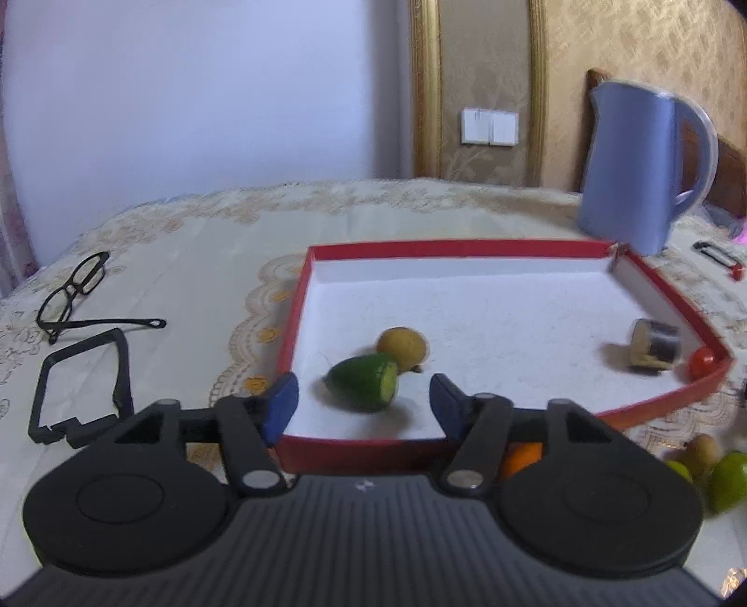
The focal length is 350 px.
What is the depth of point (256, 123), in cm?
76.6
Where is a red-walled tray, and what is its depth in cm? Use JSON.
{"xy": [458, 247], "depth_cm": 28.8}
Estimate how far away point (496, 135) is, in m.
0.803
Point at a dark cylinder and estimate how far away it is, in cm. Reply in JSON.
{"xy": [654, 345], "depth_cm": 17.0}
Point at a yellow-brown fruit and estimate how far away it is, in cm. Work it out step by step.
Location: (402, 347)
Edge pixels: (386, 330), (421, 365)
Apparent size = sqrt((421 - 386)**2 + (365 - 330)**2) = 49 px
True size ~ 2.8 cm
Depth = focal length * true size / apparent size = 350 * 2.8 / 49 = 20.0 cm
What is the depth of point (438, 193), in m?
0.541
